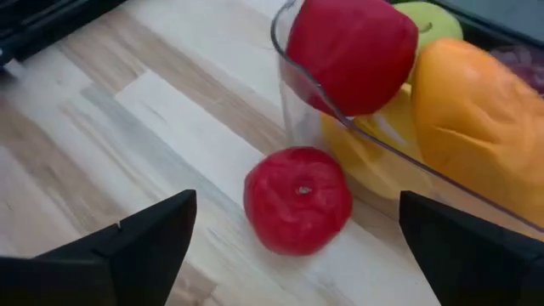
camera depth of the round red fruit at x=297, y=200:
15.1 centimetres
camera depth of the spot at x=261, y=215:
15.4 centimetres
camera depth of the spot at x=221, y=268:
18.4 centimetres
